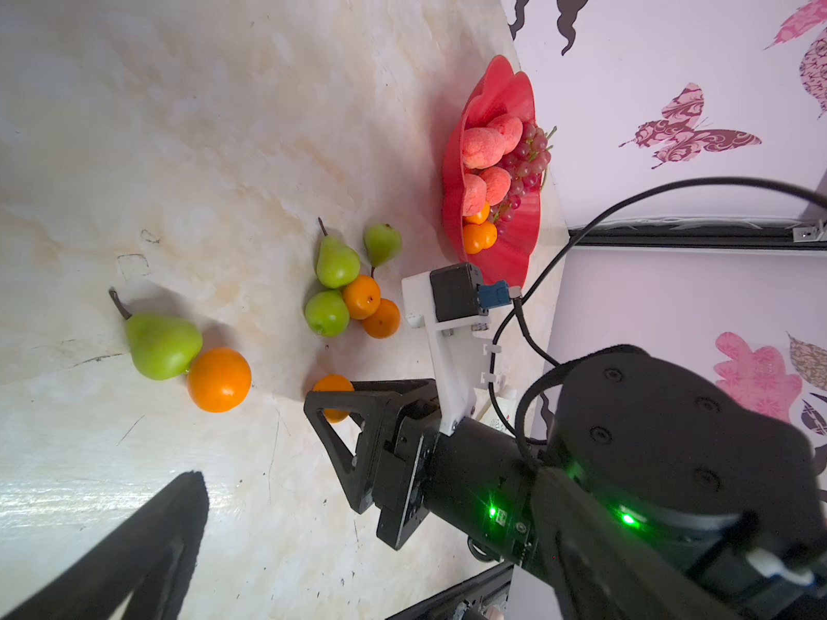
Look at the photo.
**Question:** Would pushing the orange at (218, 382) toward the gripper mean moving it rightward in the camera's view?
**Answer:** yes

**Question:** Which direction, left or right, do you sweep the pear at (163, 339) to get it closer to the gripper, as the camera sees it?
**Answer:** right

